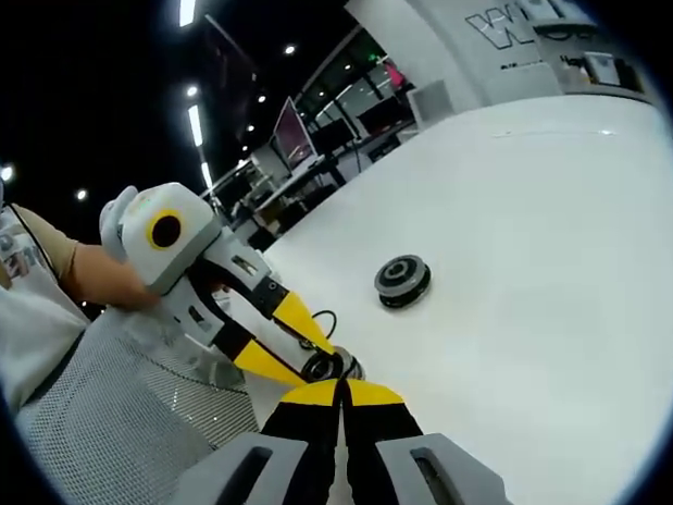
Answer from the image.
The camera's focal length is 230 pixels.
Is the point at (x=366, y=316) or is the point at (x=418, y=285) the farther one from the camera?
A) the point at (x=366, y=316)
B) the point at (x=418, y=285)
A)
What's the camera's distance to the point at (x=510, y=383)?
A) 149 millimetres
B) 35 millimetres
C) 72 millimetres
C)
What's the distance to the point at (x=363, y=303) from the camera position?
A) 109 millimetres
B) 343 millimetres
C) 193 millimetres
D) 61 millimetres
C)
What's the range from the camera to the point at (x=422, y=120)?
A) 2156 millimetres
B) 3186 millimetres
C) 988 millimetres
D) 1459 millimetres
D)
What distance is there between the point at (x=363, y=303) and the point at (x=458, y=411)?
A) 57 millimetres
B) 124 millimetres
B)
